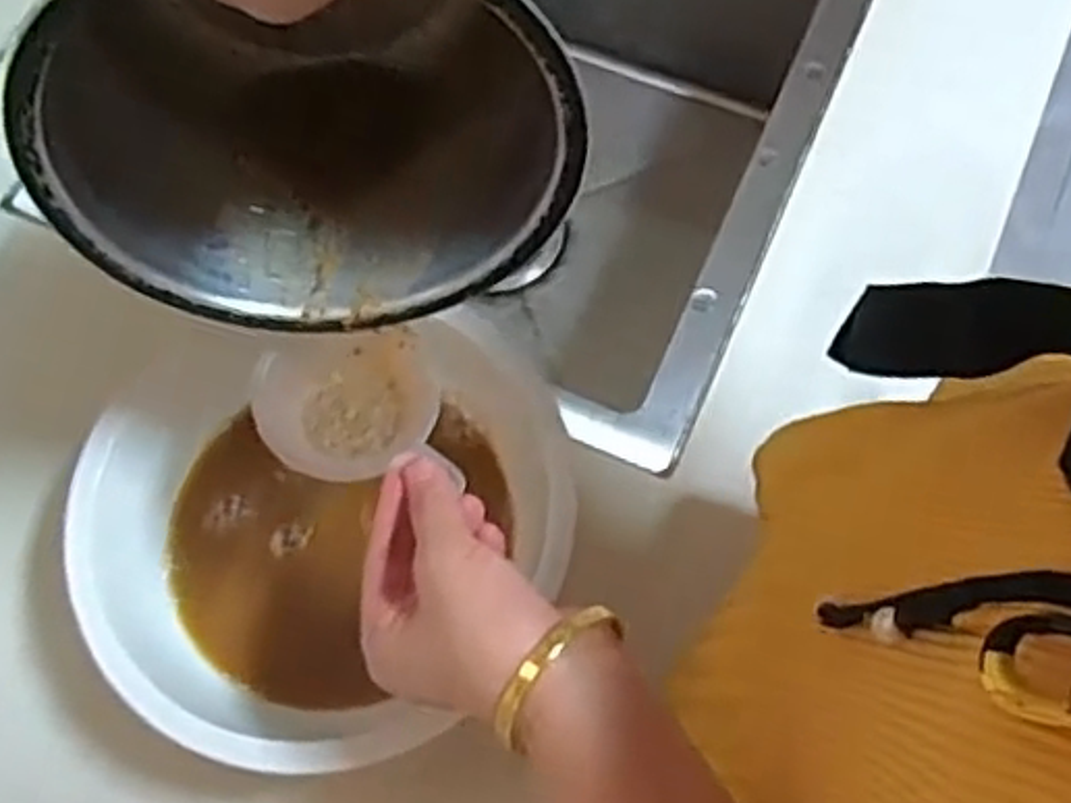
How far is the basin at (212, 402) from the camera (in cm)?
55.6
